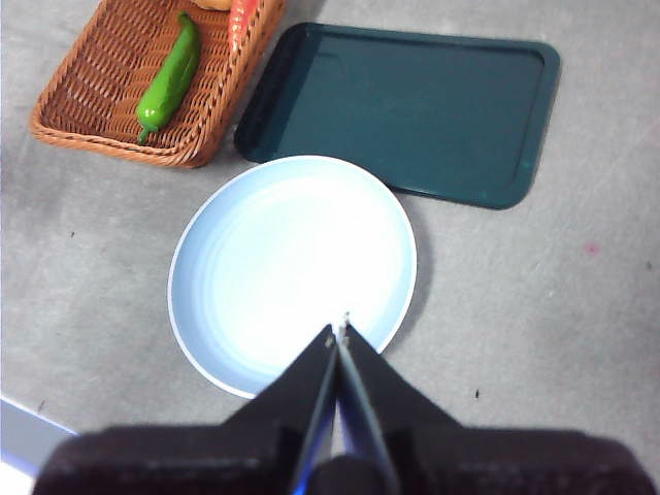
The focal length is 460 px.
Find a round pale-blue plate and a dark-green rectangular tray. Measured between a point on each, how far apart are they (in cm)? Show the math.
Round pale-blue plate: at (207, 289), depth ≈ 39.4 cm
Dark-green rectangular tray: at (475, 104), depth ≈ 39.9 cm
Difference in the image plane ≈ 27.7 cm
Depth difference = 39.9 - 39.4 = 0.5 cm
Distance = sqrt(difference in the image plane^2 + depth difference^2) = sqrt(27.7^2 + 0.5^2) = 27.7 cm
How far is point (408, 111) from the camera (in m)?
0.412
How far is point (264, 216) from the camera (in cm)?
40.8
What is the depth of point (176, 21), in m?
0.521
